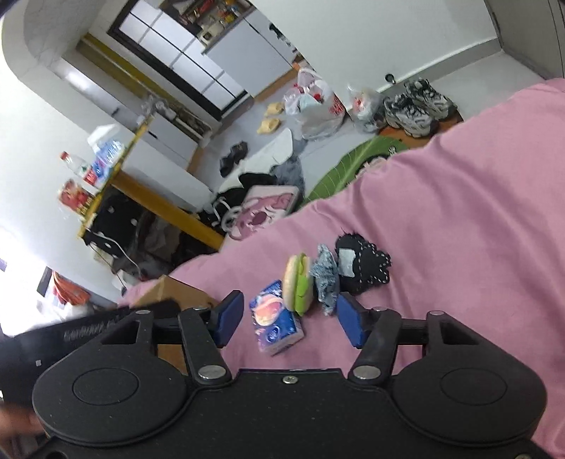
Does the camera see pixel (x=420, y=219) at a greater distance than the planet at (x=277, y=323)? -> No.
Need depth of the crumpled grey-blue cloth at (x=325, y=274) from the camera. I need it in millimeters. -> Depth: 223 mm.
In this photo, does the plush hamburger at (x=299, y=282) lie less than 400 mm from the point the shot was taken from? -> Yes.
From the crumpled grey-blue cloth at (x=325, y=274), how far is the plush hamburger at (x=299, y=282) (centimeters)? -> Just about 2.7 cm.
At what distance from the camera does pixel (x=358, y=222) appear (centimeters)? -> Close to 25.5 cm.
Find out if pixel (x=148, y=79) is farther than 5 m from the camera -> No.
